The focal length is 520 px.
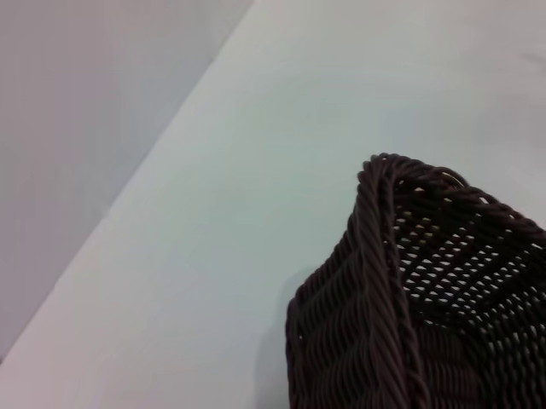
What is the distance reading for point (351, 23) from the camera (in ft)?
2.122

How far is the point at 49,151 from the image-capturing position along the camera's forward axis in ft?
1.261

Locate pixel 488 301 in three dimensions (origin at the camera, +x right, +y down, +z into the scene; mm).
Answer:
(147, 63, 349)

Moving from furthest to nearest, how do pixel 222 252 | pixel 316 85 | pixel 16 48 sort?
pixel 316 85 > pixel 222 252 > pixel 16 48

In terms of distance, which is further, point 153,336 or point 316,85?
point 316,85

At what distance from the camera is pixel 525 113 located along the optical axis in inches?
20.38

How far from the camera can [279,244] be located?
0.445 m

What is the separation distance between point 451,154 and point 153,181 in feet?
0.931

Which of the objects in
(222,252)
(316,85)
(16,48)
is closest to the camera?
(16,48)

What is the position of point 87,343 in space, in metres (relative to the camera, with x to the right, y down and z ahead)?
(-0.136, 0.104, 0.397)

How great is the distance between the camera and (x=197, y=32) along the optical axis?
55.0 cm

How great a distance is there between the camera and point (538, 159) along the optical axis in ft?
1.544

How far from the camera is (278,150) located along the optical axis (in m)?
0.520

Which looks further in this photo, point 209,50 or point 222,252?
point 209,50

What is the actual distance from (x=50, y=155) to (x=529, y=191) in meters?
0.389

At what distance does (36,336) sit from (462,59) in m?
0.507

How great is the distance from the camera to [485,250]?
330 millimetres

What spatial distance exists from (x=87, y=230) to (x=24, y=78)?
144mm

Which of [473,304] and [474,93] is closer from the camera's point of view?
[473,304]

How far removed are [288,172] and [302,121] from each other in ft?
0.245

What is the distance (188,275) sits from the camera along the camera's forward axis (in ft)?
1.409

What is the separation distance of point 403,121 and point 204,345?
30.0 centimetres

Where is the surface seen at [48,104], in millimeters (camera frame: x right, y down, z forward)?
(-155, -73, 372)
